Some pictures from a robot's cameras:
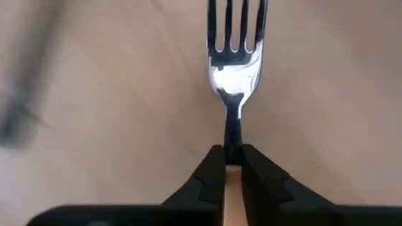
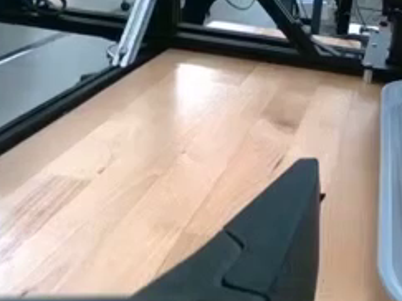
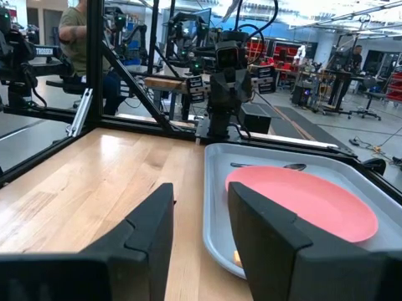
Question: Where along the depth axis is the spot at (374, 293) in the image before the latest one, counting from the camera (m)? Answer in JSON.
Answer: {"estimate_m": 0.343}

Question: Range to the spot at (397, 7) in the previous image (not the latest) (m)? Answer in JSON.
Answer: {"estimate_m": 0.679}

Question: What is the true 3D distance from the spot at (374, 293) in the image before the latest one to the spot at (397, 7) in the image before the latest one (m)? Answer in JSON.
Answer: {"estimate_m": 0.466}

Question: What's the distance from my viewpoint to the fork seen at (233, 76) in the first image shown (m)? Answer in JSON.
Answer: {"estimate_m": 0.106}

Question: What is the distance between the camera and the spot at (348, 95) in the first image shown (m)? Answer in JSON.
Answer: {"estimate_m": 0.112}

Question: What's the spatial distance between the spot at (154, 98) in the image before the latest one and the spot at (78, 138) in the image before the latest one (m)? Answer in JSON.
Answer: {"estimate_m": 0.111}

